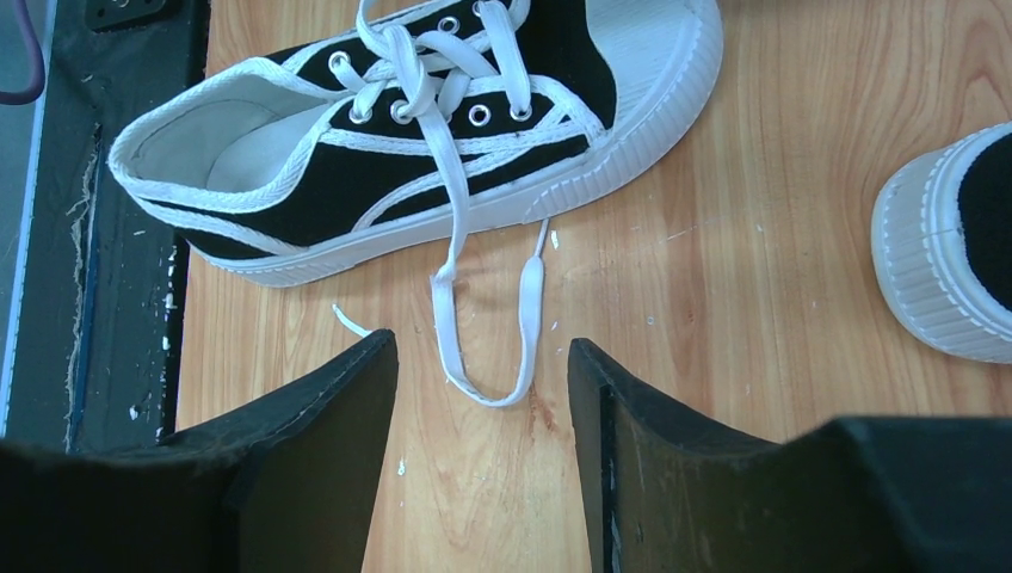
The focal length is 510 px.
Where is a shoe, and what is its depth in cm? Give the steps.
Location: (943, 203)
Endpoints: (941, 149), (941, 350)
Apparent span = 350 - 149 = 201 px
Real span ~ 6.3 cm
Distance from the camera = focal length * real span / apparent span = 510 * 6.3 / 201 = 16.0 cm
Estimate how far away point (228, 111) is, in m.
0.201
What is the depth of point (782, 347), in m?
0.197
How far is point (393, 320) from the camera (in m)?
0.247
